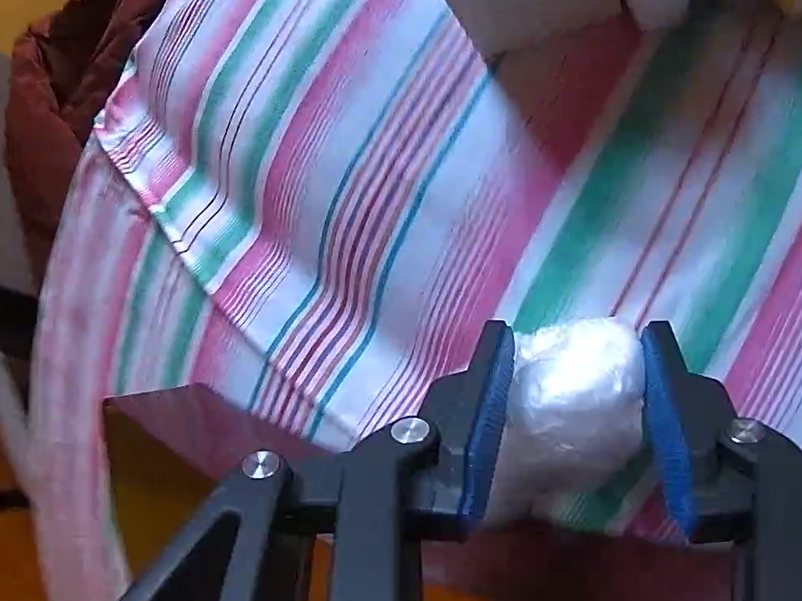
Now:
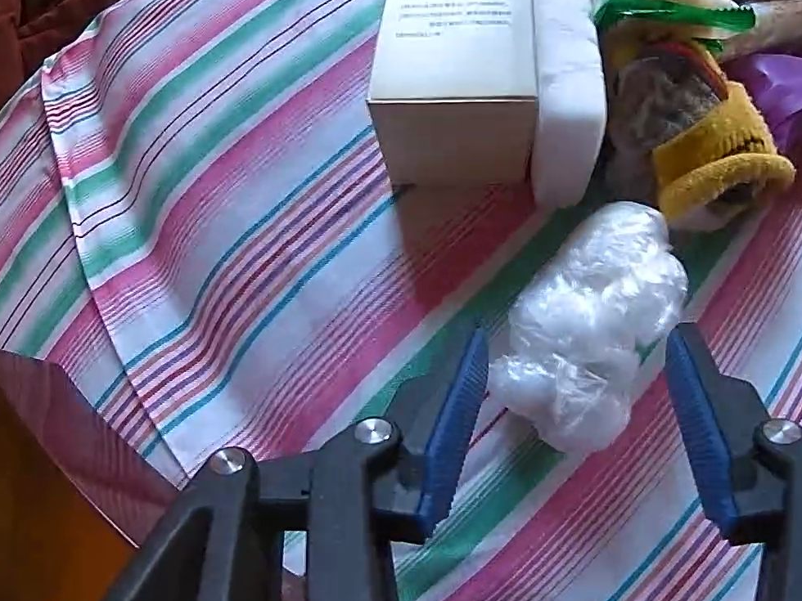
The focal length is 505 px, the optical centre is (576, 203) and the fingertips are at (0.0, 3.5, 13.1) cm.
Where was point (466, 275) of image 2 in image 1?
[593, 123]
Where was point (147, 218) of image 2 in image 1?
[245, 201]
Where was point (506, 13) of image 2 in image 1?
out of view
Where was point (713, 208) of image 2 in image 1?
out of view
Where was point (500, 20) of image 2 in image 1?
out of view
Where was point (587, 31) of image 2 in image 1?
out of view
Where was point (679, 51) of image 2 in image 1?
out of view
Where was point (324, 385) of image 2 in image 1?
[476, 288]
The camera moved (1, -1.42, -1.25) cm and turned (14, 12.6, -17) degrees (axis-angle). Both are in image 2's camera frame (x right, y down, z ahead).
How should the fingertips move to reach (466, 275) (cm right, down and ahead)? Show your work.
Match in image 1: (593, 123)
Lens distortion: small
Corrected for the turn = (593, 123) rotated by (-14, -12.6, 17) degrees = (487, 237)
Shift in y = 237 - 275 = -38 px
Pixels from centre = 237 - 203 = 34 px
Depth = (focal length · move down - pixels from centre · move ahead) / shift = (505 · (-1.42) - 34 · (-1.25)) / (-38) = (-717.1 - (-42.5)) / (-38) = -674.6 / (-38) = 17.8 cm
Right of the camera = (x - centre x) · depth / focal length = (466 - 576) · 17.8 / 505 = -3.9 cm
Down from the camera = (y - centre y) · depth / focal length = (275 - 203) · 17.8 / 505 = 2.5 cm
From the fingertips = (right, down, depth) - fingertips = (-3.9, 2.5, 17.8) - (0.0, 3.5, 13.1) = (-3.9, -1.0, 4.7) cm
If I closed now, would that point be between the fingertips? no
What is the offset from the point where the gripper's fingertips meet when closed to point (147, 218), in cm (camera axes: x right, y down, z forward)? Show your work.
Match in image 1: (245, 201)
Lens distortion: too large to triangulate
Depth ≈ 16.1 cm
Right of the camera ≈ -18.7 cm
Down from the camera ≈ 0.7 cm
From the fingertips = (right, down, depth) - fingertips = (-18.7, 0.7, 16.1) - (0.0, 3.5, 13.1) = (-18.7, -2.8, 3.0) cm
If I closed now, would that point be between the fingertips? no
